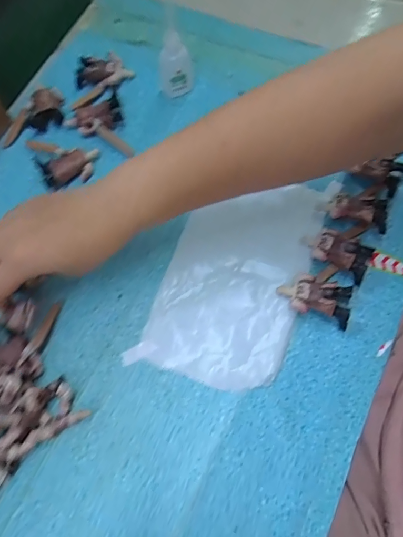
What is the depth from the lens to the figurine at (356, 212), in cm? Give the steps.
Edges: (325, 208), (387, 218)
True span across the line of sight ~ 5.6 cm
Span in the image = sqrt((387 - 325)**2 + (218 - 208)**2) = 63 px
Focal length ~ 390 px
Distance from the camera = focal length * true span / span in the image = 390 * 5.6 / 63 = 34.7 cm
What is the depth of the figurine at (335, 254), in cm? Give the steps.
Edges: (306, 238), (366, 270)
True span across the line of sight ~ 5.9 cm
Span in the image = sqrt((366 - 306)**2 + (270 - 238)**2) = 68 px
Distance from the camera = focal length * true span / span in the image = 390 * 5.9 / 68 = 33.8 cm
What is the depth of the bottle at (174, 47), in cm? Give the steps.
Edges: (170, 3), (177, 97)
True span across the line of sight ~ 9.4 cm
Span in the image = sqrt((177 - 170)**2 + (97 - 3)**2) = 94 px
Distance from the camera = focal length * true span / span in the image = 390 * 9.4 / 94 = 39.0 cm
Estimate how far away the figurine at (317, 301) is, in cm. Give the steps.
Edges: (276, 290), (350, 309)
True span across the line of sight ~ 6.4 cm
Span in the image = sqrt((350 - 276)**2 + (309 - 290)**2) = 76 px
Distance from the camera = focal length * true span / span in the image = 390 * 6.4 / 76 = 32.8 cm
